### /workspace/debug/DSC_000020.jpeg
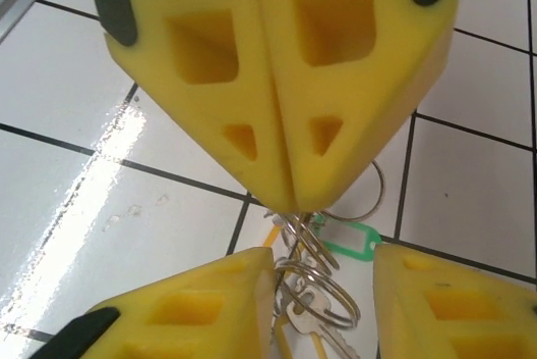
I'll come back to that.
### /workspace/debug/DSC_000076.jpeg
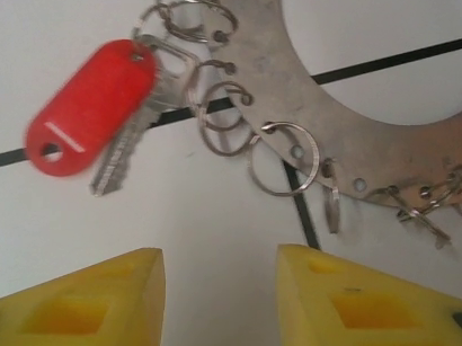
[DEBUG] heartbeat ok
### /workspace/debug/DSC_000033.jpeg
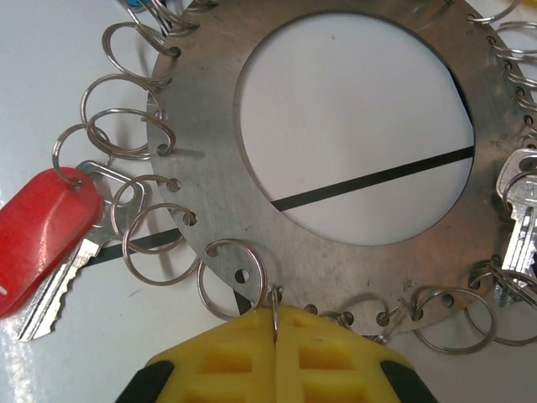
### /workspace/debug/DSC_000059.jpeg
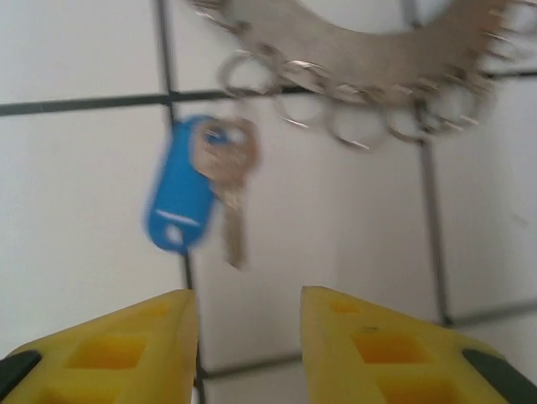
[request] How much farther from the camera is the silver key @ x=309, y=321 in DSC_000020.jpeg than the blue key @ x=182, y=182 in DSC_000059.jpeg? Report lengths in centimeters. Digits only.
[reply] 8.7
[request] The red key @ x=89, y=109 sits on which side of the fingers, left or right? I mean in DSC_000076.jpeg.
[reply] left
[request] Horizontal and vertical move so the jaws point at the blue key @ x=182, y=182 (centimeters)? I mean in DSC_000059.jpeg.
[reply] left: 2.3; up: 0.2
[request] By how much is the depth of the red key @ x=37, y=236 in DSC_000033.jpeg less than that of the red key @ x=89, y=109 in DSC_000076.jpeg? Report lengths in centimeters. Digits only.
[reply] 4.2
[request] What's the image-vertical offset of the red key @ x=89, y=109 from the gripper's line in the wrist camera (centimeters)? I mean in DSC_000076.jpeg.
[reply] up: 1.2
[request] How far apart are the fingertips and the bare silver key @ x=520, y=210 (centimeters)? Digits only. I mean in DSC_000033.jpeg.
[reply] 9.3
